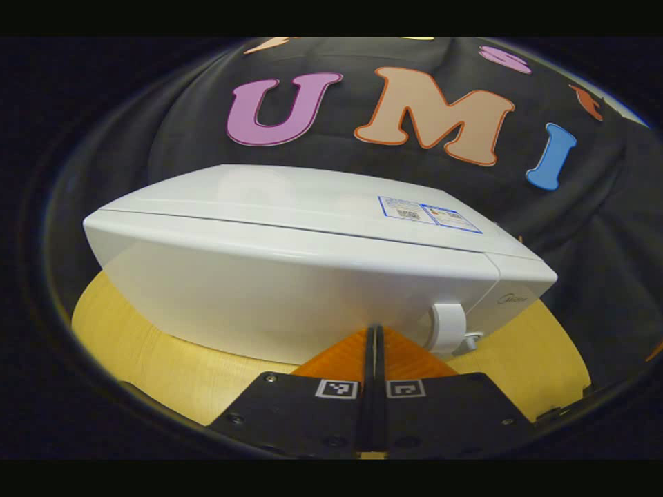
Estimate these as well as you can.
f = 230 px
Of the spot at pixel x=347, y=379 and the spot at pixel x=539, y=362, the shallower in depth is the spot at pixel x=347, y=379.
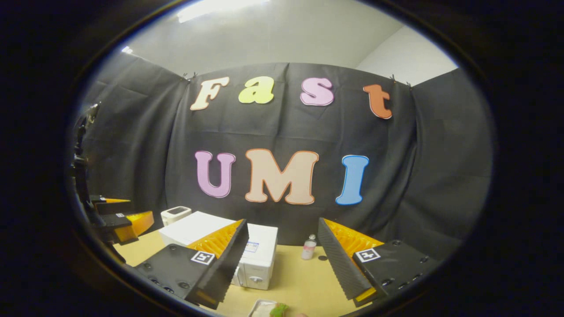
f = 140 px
Of the spot at pixel x=186, y=230 and the spot at pixel x=321, y=199, the shallower in depth is the spot at pixel x=186, y=230.
